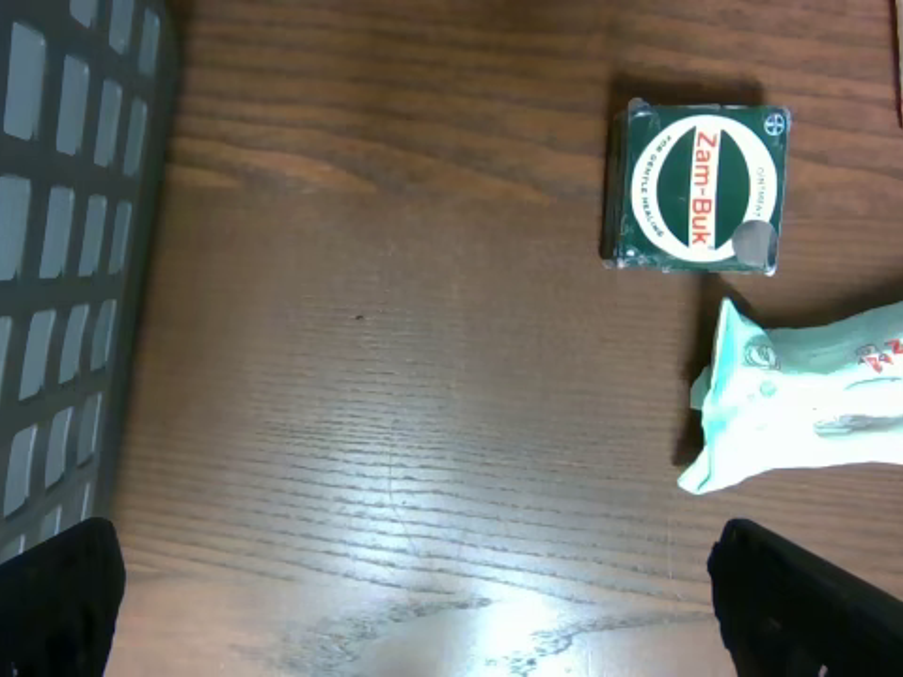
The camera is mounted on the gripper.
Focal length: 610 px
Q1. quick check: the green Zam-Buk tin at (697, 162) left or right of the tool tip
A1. Hmm, right.

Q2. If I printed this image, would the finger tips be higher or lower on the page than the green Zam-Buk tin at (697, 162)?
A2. In the image, the finger tips appear lower than the green Zam-Buk tin at (697, 162).

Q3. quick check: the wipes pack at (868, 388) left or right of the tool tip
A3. Hmm, right.

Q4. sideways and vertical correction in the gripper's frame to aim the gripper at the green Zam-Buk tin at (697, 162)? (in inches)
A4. Move 4.3 in right and 1.2 in up.

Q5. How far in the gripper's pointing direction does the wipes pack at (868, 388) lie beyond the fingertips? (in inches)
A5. Around 4.9 in to go.

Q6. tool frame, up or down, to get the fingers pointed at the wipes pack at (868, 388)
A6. It's down.

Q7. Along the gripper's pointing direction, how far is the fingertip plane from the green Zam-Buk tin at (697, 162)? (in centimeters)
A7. Around 16.7 cm forward.

